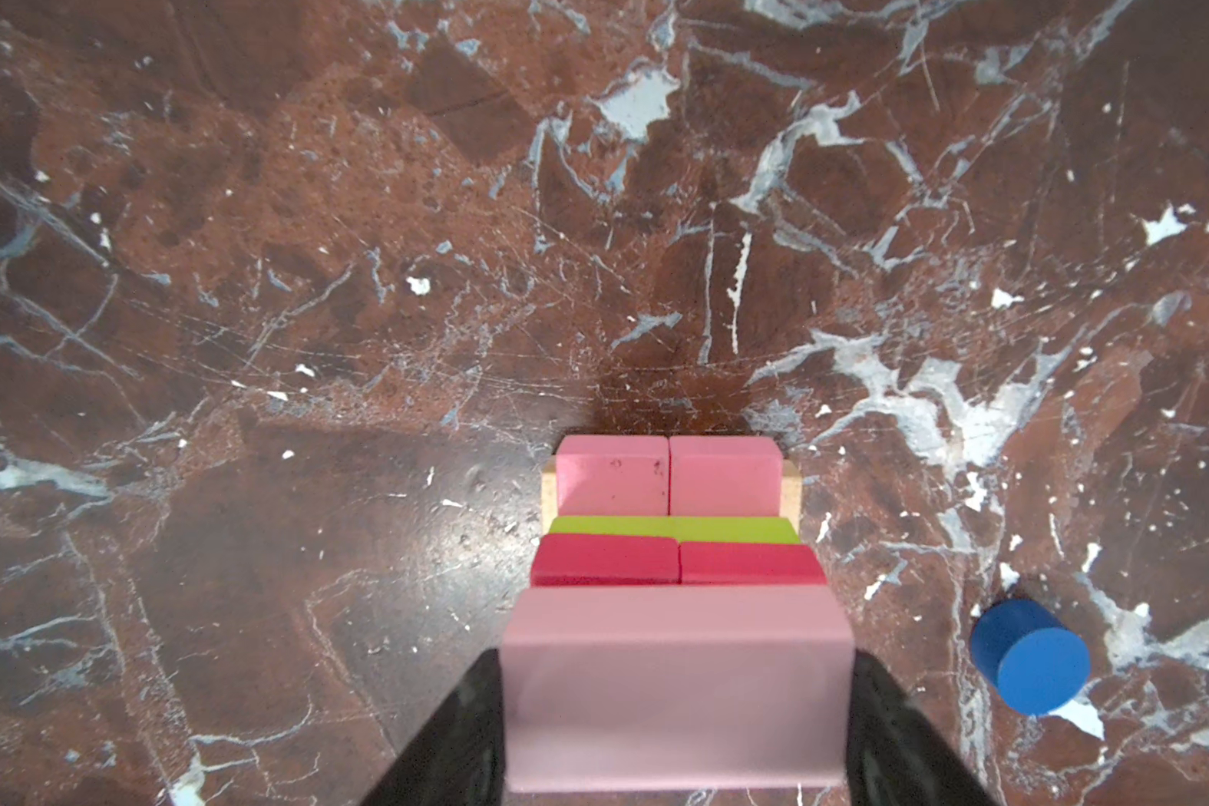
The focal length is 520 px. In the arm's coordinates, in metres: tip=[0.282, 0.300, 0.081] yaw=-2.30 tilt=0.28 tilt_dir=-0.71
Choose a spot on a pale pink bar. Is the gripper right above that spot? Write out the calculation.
Pale pink bar: pixel (666, 687)
Spot straight below the gripper: (665, 675)
Error right in the picture ≈ 0.000 m
Error up in the picture ≈ 0.001 m
Picture right, in the arm's axes = (cos(yaw), sin(yaw)) = (cos(-2.30), sin(-2.30)) = (-0.666, -0.746)
Picture up, in the arm's axes = (-sin(yaw), cos(yaw)) = (0.746, -0.666)
Move = error right × picture right + error up × picture up = 0.000 × (-0.666, -0.746) + 0.001 × (0.746, -0.666) = (0.001, -0.001) m
Target = tip + move = (0.282, 0.300) + (0.001, -0.001) = (0.283, 0.299) m
Distance to move = √(0.001² + (-0.001)²) = 0.001 m
Lined up (within 0.02 m)? 0.001 < 0.02, so yes
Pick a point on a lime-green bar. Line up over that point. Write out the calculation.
Lime-green bar: pixel (763, 530)
Spot straight below the gripper: (665, 675)
Error right in the picture ≈ 0.023 m
Error up in the picture ≈ 0.010 m
Picture right, in the arm's axes = (cos(yaw), sin(yaw)) = (cos(-2.30), sin(-2.30)) = (-0.666, -0.746)
Picture up, in the arm's axes = (-sin(yaw), cos(yaw)) = (0.746, -0.666)
Move = error right × picture right + error up × picture up = 0.023 × (-0.666, -0.746) + 0.010 × (0.746, -0.666) = (-0.008, -0.024) m
Target = tip + move = (0.282, 0.300) + (-0.008, -0.024) = (0.274, 0.276) m
Distance to move = √((-0.008)² + (-0.024)²) = 0.025 m
Lined up to begin with (within 0.02 m)? 0.025 ≥ 0.02, so no
